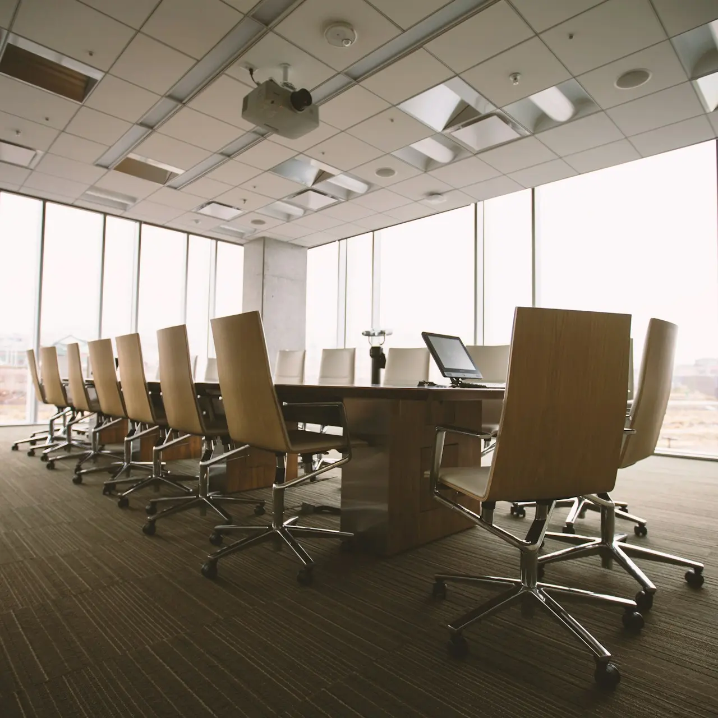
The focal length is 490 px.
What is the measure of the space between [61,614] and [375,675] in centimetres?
119

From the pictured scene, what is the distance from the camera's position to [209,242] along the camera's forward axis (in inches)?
385

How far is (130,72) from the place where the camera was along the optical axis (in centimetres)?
436

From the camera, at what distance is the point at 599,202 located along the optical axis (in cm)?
648

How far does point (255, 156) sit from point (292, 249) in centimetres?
370

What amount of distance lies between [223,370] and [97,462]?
3291mm

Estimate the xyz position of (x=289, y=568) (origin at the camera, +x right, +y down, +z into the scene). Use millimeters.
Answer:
(-323, 970, 2283)

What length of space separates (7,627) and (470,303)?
263 inches

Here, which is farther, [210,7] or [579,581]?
[210,7]

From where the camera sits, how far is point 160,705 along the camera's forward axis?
1.32 meters

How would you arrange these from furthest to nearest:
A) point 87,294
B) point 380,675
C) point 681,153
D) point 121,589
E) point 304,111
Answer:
point 87,294
point 681,153
point 304,111
point 121,589
point 380,675

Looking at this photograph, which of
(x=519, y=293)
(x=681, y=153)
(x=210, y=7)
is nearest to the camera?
(x=210, y=7)

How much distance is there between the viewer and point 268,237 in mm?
9219

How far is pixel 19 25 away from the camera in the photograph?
3844mm

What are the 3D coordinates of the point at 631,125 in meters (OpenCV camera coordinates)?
(2.77, -2.37, 5.02)

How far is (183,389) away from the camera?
9.10 feet

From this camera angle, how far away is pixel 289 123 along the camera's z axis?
436 cm

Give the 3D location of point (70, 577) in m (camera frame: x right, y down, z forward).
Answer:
(-1.25, 0.95, 2.13)

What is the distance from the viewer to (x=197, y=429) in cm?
275

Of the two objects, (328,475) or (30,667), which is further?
(328,475)

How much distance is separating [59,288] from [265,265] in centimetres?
338

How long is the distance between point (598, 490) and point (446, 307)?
6.36 meters
